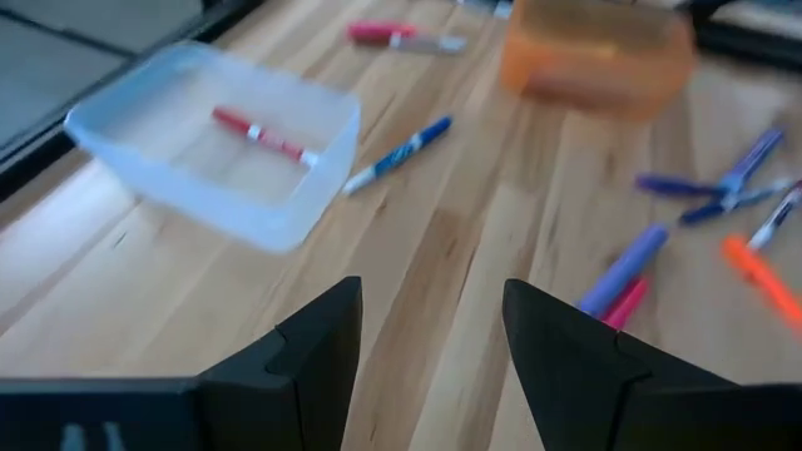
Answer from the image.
- How far is the purple marker near (x=597, y=301) from the end of the gripper fingers?
A) 43 cm B) 11 cm C) 22 cm
- C)
- How far is the red marker near (x=238, y=124) displaced sideways from the gripper fingers?
A) 17 cm to the left B) 17 cm to the right
- A)
- Ignoring left-right and up-down, how far ahead of the fingers along the approach axis is the red marker near (x=238, y=124)?
A) 14 cm B) 6 cm C) 29 cm
- C)
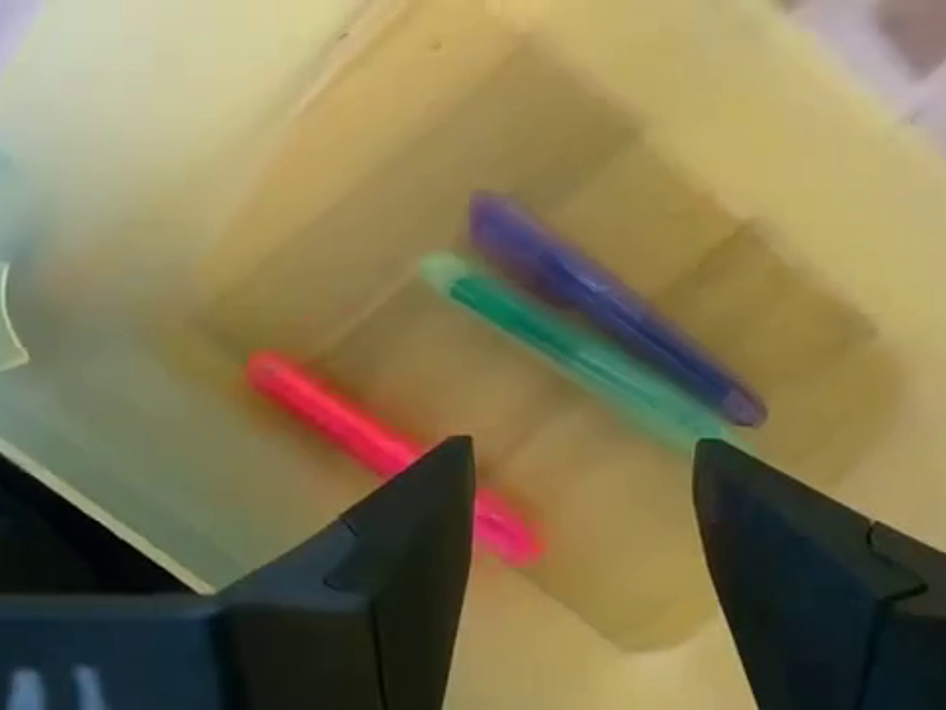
- How far is the purple marker near (x=560, y=275) from the end of the gripper fingers?
A) 7 cm B) 4 cm C) 11 cm
- A)
- How far is the yellow bin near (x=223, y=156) displaced sideways from the gripper fingers?
A) 9 cm to the left B) 9 cm to the right
- A)
- Ignoring left-right and up-down, how far ahead of the fingers along the approach axis is the yellow bin?
A) 11 cm B) 4 cm C) 7 cm D) 3 cm
- C)
